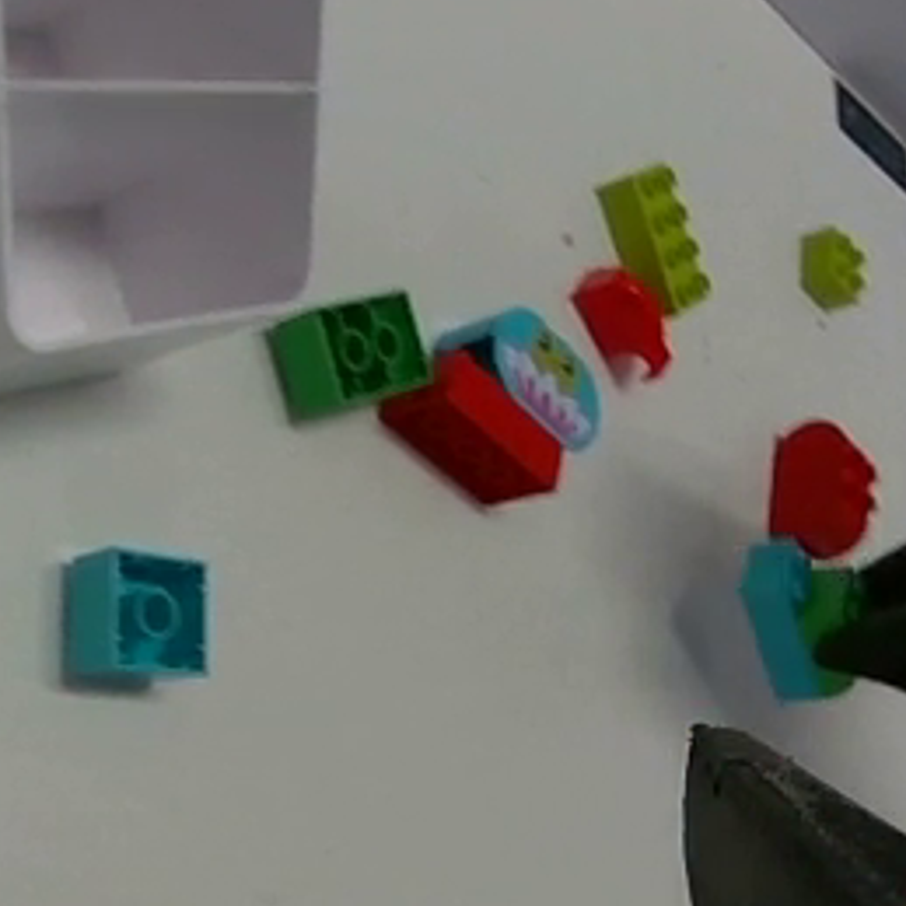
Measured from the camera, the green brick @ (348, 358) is 43.5 cm away.
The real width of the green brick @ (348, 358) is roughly 3.2 cm.
